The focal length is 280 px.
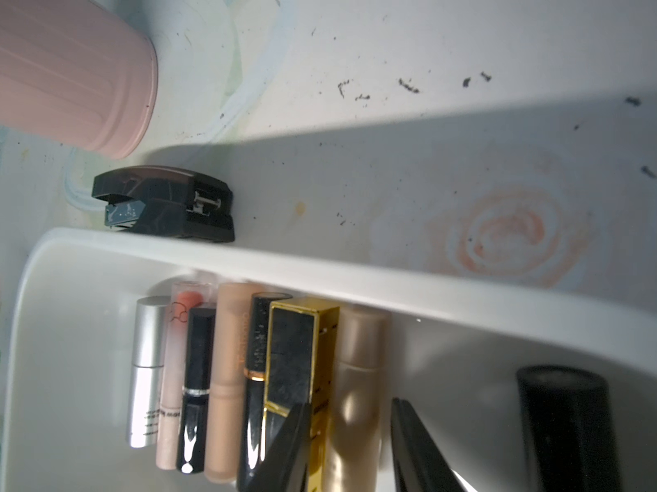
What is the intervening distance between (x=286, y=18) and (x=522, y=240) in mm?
153

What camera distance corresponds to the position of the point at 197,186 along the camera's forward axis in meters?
0.143

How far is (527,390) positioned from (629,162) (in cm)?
6.9

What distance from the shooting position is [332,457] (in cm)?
9.3

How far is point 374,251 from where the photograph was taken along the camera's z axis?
0.116m

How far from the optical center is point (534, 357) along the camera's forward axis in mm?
84

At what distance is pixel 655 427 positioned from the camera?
2.69 inches

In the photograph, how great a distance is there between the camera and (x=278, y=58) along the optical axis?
0.151m

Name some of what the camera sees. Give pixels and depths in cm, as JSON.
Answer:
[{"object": "beige tube", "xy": [362, 340], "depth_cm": 9.2}]

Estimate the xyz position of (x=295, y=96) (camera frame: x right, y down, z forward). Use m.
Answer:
(-0.016, -0.070, 0.143)

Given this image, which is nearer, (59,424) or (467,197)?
(467,197)

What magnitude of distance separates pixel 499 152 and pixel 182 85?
0.198 metres

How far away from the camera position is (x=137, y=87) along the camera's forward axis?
0.639 ft

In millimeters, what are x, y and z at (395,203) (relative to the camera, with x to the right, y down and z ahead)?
(28, -16, 112)

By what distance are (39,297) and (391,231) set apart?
0.524ft

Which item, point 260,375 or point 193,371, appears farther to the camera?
point 193,371

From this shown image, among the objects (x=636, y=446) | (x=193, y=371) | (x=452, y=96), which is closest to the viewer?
(x=636, y=446)

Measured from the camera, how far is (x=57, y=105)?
174mm
